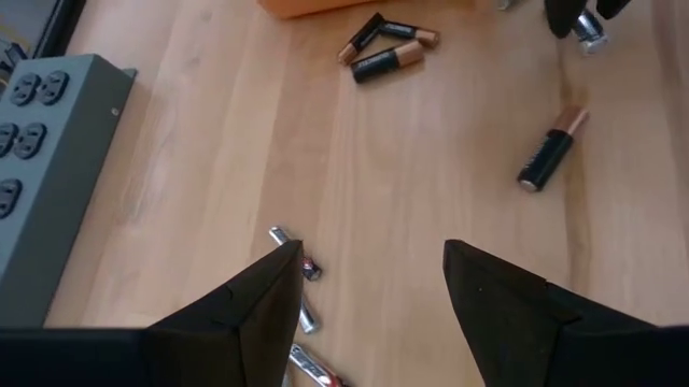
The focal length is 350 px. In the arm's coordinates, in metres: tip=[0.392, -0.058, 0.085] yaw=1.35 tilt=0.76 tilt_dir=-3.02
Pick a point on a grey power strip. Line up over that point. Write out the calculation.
Grey power strip: pixel (43, 161)
Spot straight below the gripper: (417, 288)
Gap right in the image ≈ -0.285 m
Gap up in the image ≈ 0.104 m
Image right, in the arm's axes = (cos(yaw), sin(yaw)) = (cos(1.35), sin(1.35)) = (0.219, 0.976)
Image up, in the arm's axes = (-sin(yaw), cos(yaw)) = (-0.976, 0.219)
Move = gap right * image right + gap up * image up = -0.285 * (0.219, 0.976) + 0.104 * (-0.976, 0.219) = (-0.164, -0.255) m
Goal = tip + move = (0.392, -0.058) + (-0.164, -0.255) = (0.228, -0.313) m
Distance to move = sqrt((-0.164)^2 + (-0.255)^2) = 0.303 m
Lined up before the move (within 0.02 m)? 0.303 >= 0.02, so no
